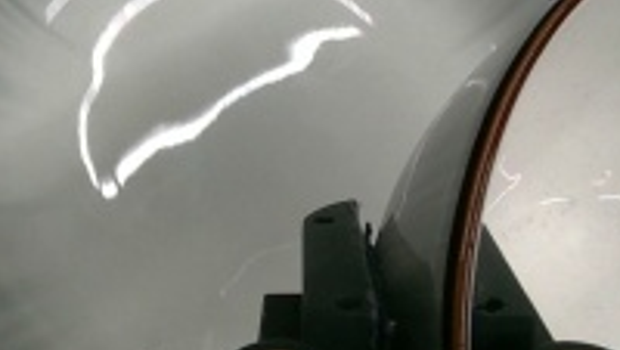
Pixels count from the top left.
1. How far away from the viewer does the spot at (199, 240) sit in centimeters? Roughly is fine. Just the number.
18
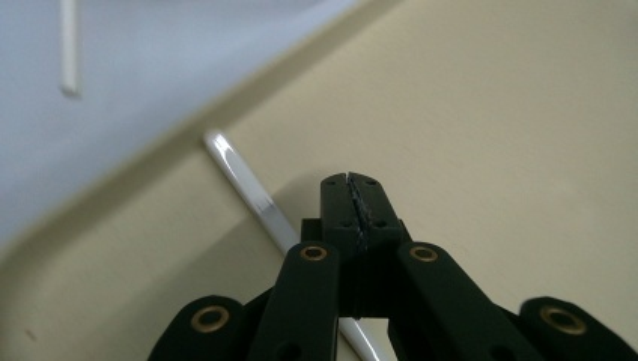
2. How far away from the viewer does the spot at (375, 38) sit in centimeters? Roughly is fine. Just the number.
15
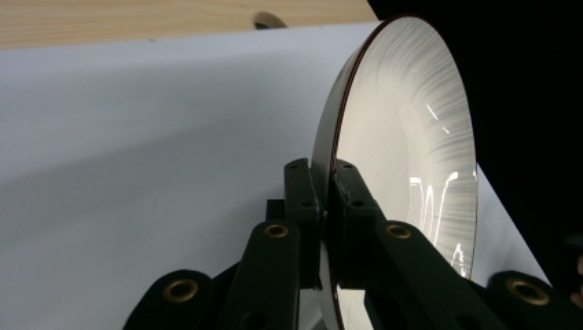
3. How far away from the viewer does the spot at (340, 105) sit in centimeters? Roughly is fine. Just the number.
11
